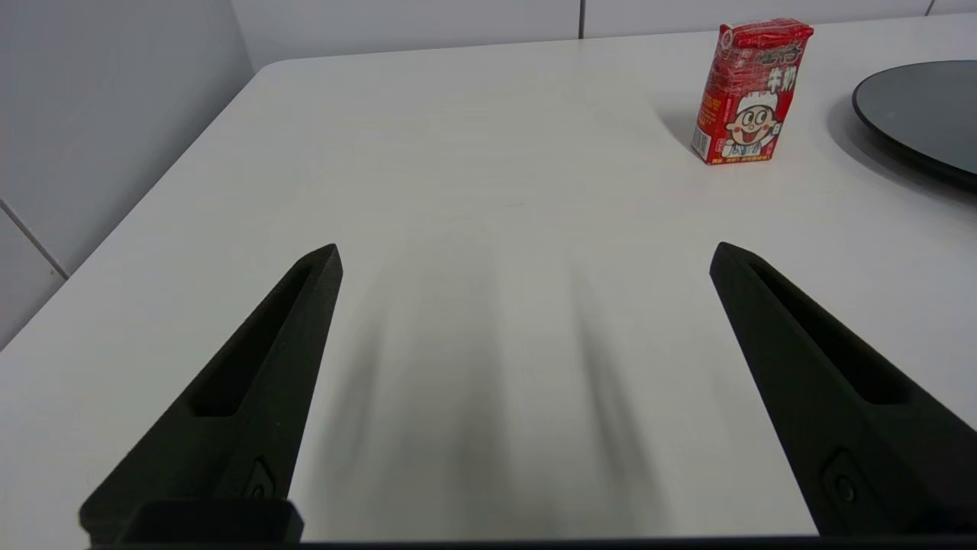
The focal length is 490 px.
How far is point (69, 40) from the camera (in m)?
0.324
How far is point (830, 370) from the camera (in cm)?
8.1
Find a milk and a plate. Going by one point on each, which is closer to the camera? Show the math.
Milk: at (750, 92), depth ≈ 31.9 cm
Plate: at (923, 114), depth ≈ 37.2 cm
Comparison: 31.9 < 37.2
Closer to the camera: milk
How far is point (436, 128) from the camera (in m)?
0.418
